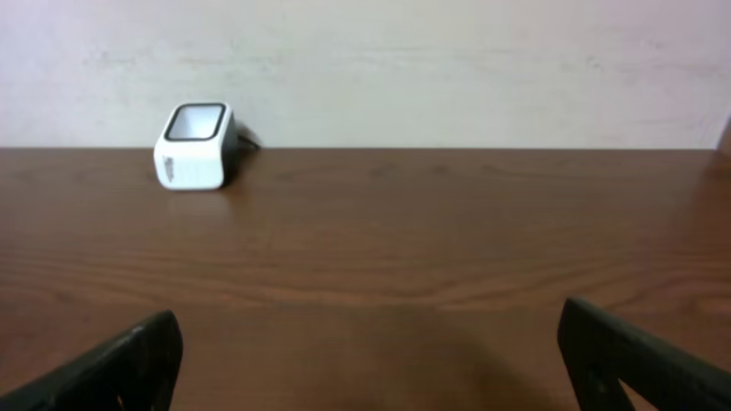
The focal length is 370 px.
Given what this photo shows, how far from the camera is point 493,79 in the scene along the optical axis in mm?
543

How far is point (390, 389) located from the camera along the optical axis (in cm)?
25.0

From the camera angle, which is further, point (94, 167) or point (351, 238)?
point (94, 167)

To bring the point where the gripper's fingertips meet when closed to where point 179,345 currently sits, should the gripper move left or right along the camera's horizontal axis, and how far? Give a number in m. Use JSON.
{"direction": "left", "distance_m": 0.047}

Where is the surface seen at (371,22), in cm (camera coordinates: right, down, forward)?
(1.3, -25.2, 51.2)

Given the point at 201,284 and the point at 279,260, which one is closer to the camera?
the point at 201,284

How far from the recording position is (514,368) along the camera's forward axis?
26.2cm

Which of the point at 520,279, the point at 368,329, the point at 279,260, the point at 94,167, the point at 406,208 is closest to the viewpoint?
the point at 368,329

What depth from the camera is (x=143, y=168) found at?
560mm

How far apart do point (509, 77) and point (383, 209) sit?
288 mm

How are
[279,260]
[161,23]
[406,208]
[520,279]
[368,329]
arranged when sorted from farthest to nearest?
[161,23]
[406,208]
[279,260]
[520,279]
[368,329]

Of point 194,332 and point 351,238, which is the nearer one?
point 194,332

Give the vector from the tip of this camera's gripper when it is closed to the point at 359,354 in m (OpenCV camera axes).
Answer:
(-0.002, 0.077, 0.180)

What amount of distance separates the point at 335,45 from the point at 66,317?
0.44m

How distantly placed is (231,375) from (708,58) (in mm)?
710

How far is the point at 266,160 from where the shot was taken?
57.3 centimetres

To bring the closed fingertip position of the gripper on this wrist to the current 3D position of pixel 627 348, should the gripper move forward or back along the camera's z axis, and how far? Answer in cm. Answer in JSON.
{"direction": "back", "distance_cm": 2.3}

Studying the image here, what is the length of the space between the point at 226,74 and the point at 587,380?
588 mm

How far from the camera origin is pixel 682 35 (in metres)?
0.50

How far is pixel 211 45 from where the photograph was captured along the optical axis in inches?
21.13

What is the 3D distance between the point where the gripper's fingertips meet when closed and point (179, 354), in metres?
0.05

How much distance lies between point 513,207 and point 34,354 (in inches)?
18.67

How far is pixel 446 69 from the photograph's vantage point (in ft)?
1.77

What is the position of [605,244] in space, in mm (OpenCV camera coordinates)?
(251, 42, 378)

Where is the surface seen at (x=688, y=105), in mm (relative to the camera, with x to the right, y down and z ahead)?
(488, -147, 549)

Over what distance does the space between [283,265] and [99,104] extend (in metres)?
0.47

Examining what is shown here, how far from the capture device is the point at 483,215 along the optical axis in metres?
0.43
